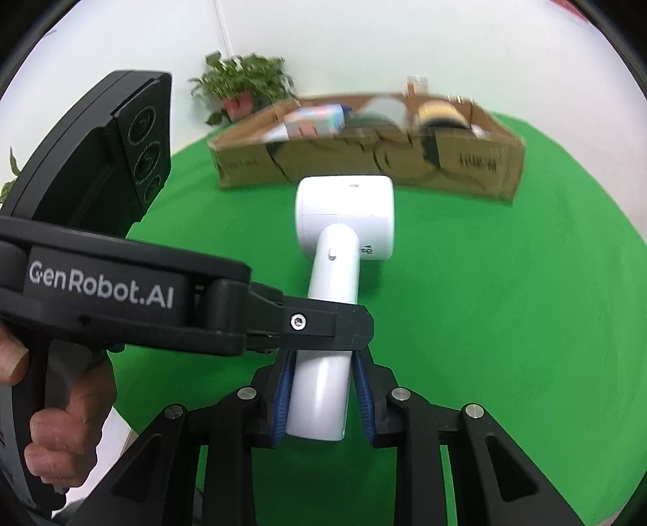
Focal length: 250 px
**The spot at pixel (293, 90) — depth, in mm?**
About 909mm

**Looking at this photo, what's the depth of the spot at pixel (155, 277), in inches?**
About 1.8in

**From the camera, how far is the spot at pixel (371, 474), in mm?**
About 106mm

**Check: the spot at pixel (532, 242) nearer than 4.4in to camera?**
No

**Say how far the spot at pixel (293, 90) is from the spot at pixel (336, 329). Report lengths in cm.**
About 121.9cm

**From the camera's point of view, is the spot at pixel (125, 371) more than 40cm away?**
No

